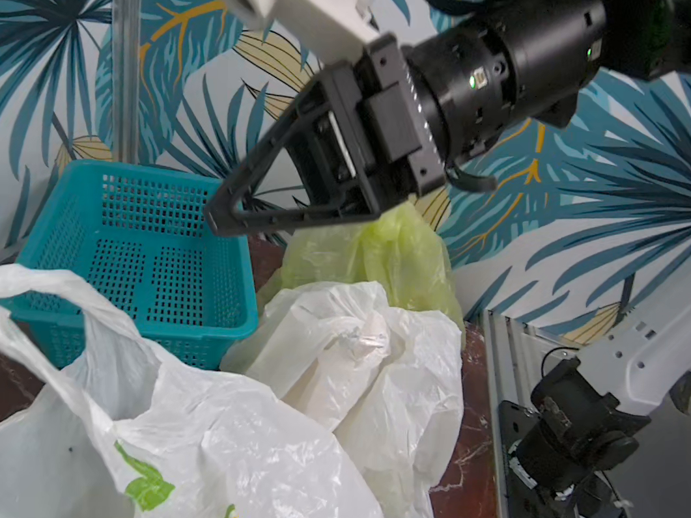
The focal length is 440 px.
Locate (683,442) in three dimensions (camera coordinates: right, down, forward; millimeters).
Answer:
(464, 251, 725)

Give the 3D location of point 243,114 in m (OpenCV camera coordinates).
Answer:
(-0.184, -0.234, 0.768)

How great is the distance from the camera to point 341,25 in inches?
8.53

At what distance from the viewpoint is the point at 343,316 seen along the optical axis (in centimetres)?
43.1

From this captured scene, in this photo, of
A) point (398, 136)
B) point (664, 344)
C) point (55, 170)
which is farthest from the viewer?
point (55, 170)

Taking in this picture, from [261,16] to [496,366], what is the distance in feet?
2.068

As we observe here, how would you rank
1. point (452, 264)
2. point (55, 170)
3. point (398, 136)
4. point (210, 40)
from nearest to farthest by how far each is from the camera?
point (398, 136), point (55, 170), point (210, 40), point (452, 264)

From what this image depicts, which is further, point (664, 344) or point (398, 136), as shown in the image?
point (664, 344)

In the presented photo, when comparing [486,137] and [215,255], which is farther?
[215,255]

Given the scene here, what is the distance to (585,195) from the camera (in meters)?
0.750

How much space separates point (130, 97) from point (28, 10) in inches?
9.45

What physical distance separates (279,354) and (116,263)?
353 millimetres

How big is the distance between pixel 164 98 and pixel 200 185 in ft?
0.688

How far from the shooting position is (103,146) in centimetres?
77.1

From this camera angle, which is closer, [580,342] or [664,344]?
[664,344]

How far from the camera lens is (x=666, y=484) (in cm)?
64.3

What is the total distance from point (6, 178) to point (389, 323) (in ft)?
1.885

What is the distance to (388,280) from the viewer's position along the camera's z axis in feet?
1.975

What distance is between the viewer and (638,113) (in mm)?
696

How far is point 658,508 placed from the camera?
604 millimetres

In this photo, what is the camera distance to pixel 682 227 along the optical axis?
754mm

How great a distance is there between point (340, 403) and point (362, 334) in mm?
65

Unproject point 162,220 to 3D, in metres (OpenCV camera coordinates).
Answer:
(-0.307, -0.060, 0.691)
